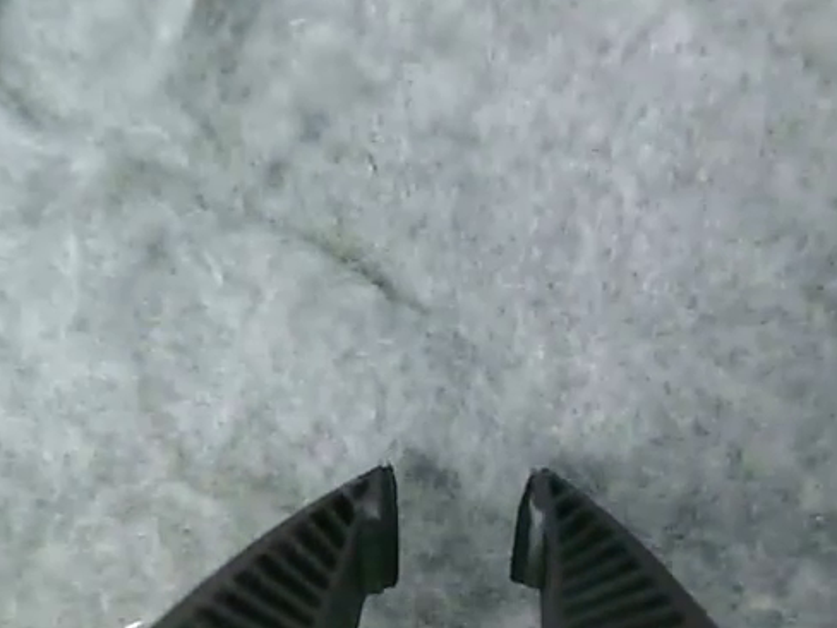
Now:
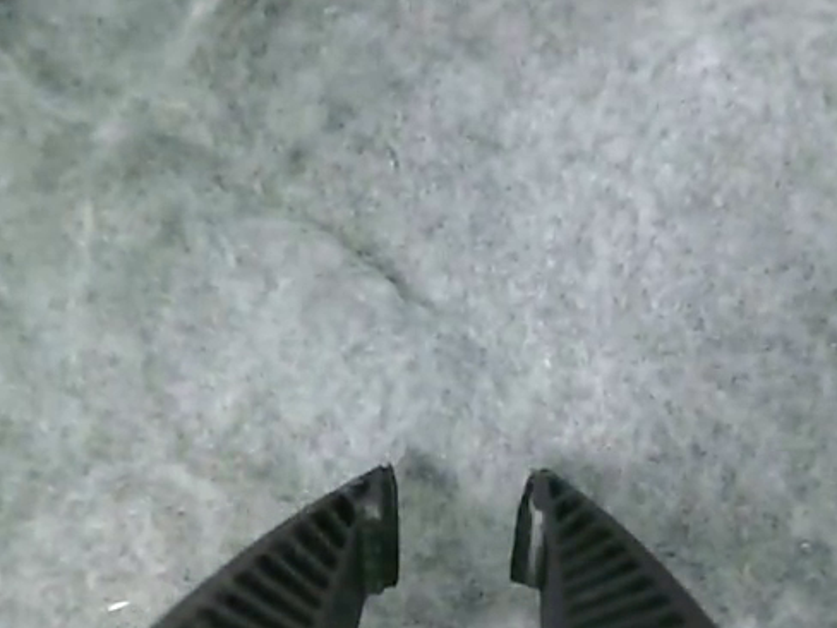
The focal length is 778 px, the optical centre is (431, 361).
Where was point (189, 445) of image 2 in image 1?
[189, 462]
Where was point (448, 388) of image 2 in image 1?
[442, 386]
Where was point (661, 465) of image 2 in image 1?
[663, 448]
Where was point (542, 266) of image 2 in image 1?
[529, 258]
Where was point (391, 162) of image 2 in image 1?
[370, 166]
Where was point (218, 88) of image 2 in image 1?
[190, 109]
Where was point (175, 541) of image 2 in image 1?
[183, 558]
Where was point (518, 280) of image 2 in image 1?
[506, 273]
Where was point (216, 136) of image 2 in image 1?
[192, 157]
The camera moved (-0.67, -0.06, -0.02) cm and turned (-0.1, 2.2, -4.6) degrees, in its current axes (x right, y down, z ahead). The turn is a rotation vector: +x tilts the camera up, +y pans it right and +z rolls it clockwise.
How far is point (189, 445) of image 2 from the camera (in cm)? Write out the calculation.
Same point in image 1: (189, 462)
Lens distortion: small
Corrected for the turn = (189, 462) rotated by (0.1, -2.2, 4.6) degrees = (149, 441)
Parallax in x = 149 - 189 = -40 px
Pixels from centre = 149 - 431 = -282 px
Depth = (focal length * move right - pixels from centre * move ahead) / parallax = (778 * (-0.67) - (-282) * (-0.02)) / (-40) = (-521.26 - 5.64) / (-40) = -526.9 / (-40) = 13.2 cm
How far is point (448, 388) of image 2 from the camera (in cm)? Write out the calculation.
Same point in image 1: (442, 386)
Lens distortion: small
Corrected for the turn = (442, 386) rotated by (0.1, -2.2, 4.6) degrees = (410, 384)
Parallax in x = 410 - 448 = -38 px
Pixels from centre = 410 - 431 = -21 px
Depth = (focal length * move right - pixels from centre * move ahead) / parallax = (778 * (-0.67) - (-21) * (-0.02)) / (-38) = (-521.26 - 0.42) / (-38) = -521.68 / (-38) = 13.7 cm
